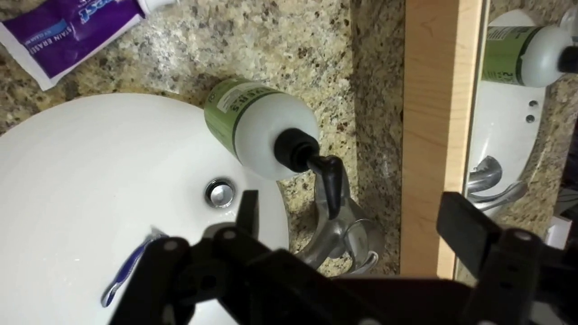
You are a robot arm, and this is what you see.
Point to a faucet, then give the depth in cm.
(334,235), 38.9 centimeters

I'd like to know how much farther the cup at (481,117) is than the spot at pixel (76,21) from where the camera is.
no cup in this image

